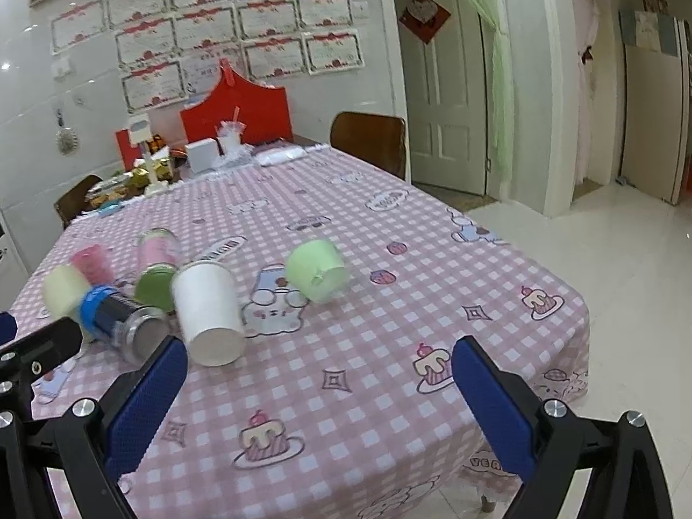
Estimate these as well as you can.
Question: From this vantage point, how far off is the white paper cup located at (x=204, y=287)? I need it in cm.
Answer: 30.0 cm

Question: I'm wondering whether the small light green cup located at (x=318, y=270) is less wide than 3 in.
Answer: Yes

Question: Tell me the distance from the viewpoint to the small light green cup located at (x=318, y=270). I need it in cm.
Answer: 32.4 cm

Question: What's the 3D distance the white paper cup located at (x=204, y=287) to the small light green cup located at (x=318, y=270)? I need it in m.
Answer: 0.111 m

